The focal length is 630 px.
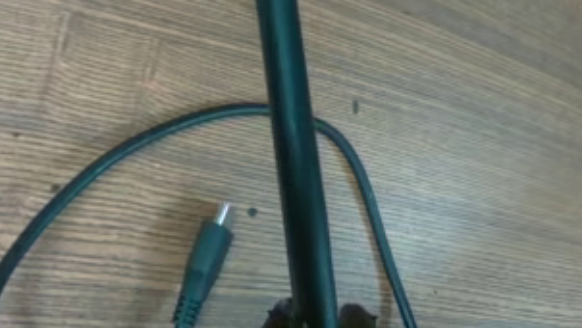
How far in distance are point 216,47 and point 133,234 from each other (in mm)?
87

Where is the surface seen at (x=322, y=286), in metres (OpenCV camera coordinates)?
(0.005, 0.019, 0.098)

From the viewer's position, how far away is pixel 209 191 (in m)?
0.277

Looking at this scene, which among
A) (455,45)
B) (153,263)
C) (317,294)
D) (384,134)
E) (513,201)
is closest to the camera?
(317,294)

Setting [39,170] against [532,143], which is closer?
[39,170]

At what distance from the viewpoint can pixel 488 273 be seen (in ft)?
1.185

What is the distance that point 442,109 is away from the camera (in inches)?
13.42

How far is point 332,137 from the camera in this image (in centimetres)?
30.5

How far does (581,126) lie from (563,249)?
0.265 ft

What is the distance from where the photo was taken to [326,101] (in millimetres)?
304

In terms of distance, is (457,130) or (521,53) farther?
(521,53)

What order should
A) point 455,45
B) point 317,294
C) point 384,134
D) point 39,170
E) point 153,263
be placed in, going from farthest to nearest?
point 455,45 > point 384,134 > point 153,263 > point 39,170 > point 317,294

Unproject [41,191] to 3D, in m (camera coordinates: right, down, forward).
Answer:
(-0.095, 0.010, 0.245)

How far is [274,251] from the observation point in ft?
0.964

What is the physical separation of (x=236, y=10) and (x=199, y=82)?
37mm

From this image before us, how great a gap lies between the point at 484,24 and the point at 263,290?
197mm

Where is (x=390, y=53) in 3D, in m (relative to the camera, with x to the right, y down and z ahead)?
(0.052, -0.058, 0.323)

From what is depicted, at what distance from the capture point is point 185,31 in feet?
0.883

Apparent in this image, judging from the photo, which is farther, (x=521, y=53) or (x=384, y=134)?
(x=521, y=53)

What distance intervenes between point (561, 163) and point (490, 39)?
0.097 metres

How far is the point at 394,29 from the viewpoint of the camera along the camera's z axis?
0.323m

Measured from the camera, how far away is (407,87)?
1.077 ft
